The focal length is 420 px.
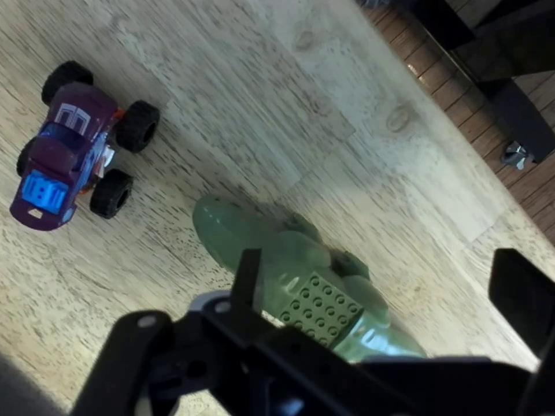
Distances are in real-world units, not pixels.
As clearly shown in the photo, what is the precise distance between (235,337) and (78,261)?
7.76 inches

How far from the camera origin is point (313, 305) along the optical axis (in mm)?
207

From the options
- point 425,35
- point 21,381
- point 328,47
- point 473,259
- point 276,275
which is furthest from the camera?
point 425,35

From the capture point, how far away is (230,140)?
0.244 meters

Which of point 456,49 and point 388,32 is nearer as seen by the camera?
point 456,49

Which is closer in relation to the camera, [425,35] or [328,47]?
[328,47]

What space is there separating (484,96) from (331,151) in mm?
892

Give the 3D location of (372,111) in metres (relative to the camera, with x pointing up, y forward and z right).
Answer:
(0.055, 0.237, 0.053)

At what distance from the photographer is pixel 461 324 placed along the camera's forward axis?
10.34 inches

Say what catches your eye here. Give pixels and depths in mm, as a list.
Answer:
- purple toy truck (62,151): 201 mm
- dinosaur toy (296,257): 208 mm

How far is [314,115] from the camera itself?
239 mm

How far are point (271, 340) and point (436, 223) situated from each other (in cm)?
18.4

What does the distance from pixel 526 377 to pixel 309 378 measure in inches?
1.86

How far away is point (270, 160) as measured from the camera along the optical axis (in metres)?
0.245

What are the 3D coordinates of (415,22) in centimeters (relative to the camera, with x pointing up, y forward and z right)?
(45.8, 103.5, 34.1)

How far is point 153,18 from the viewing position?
0.764 feet

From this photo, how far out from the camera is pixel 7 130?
0.819 feet

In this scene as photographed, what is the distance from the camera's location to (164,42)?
0.235m
